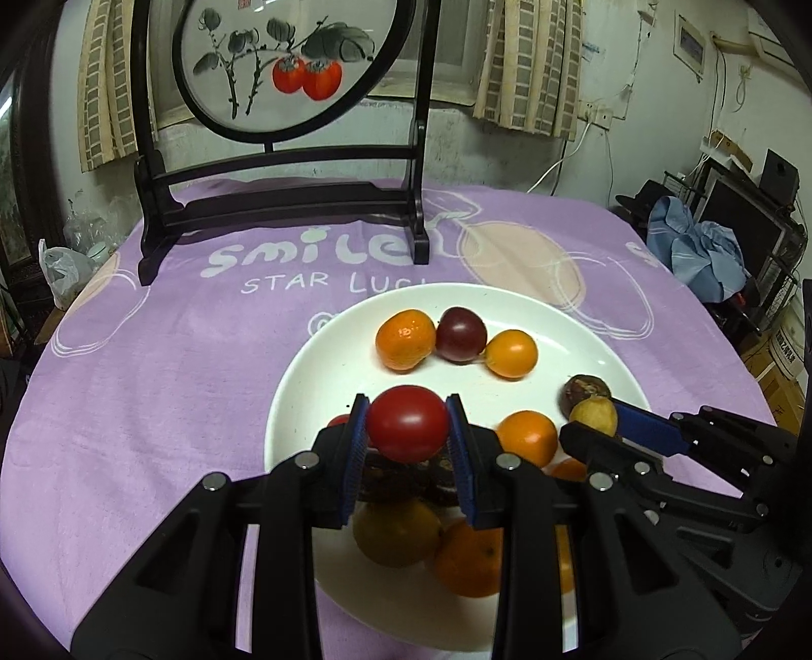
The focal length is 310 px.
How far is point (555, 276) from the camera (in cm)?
32.5
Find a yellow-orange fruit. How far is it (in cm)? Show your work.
Position in the image: (511, 354)
Edge pixels: (500, 377), (523, 331)
Size in pixels = sqrt((523 - 500)^2 + (377 - 331)^2) = 51 px
True size: about 3.6 cm
Distance from the camera = focal length * true size / size in pixels = 310 * 3.6 / 51 = 21.9 cm
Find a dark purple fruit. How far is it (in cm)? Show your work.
Position in the image: (461, 333)
Edge pixels: (460, 363), (463, 307)
Size in pixels = sqrt((463 - 460)^2 + (363 - 307)^2) = 56 px
True size: about 4.0 cm
Distance from the camera = focal length * true size / size in pixels = 310 * 4.0 / 56 = 22.1 cm
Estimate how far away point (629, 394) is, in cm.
18.8
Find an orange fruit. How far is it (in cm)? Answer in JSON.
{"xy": [404, 338], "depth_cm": 19.9}
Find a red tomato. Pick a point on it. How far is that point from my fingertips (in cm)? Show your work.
Where the fingertips would meet: at (404, 403), depth: about 13.1 cm
Red tomato: at (407, 422), depth: about 10.0 cm
Ahead = object depth - fingertip depth = 10.0 - 13.1 = -3.1 cm
Right of the fingertips: about 0.1 cm
Down from the fingertips: about -0.2 cm
Straight-line distance = sqrt(ahead^2 + right^2 + down^2) = sqrt((-3.1)^2 + 0.1^2 + (-0.2)^2) = 3.1 cm
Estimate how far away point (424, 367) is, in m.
0.226
